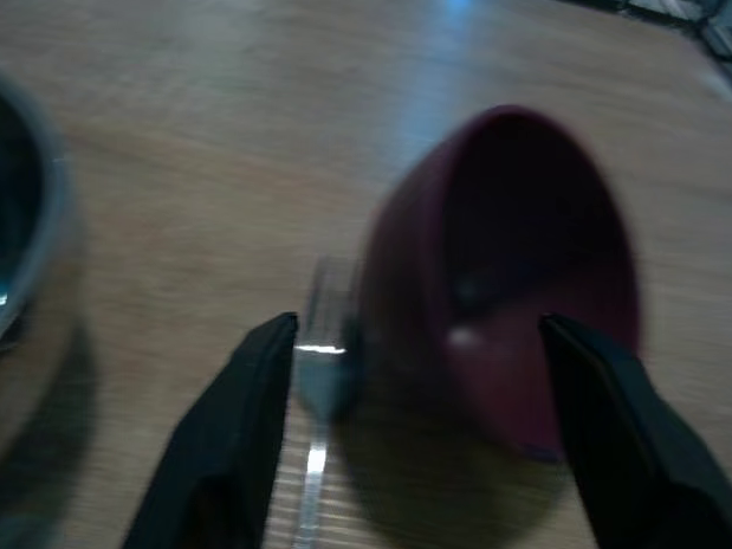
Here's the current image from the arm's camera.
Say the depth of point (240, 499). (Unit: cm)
Looks like 6.6 cm.

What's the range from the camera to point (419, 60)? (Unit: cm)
The camera is 34.2 cm from point (419, 60).

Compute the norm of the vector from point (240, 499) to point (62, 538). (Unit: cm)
Looks like 8.4 cm.

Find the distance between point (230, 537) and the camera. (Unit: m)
About 0.068 m.

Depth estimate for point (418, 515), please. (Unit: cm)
Estimated at 13.9 cm.

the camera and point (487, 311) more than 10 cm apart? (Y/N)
Y

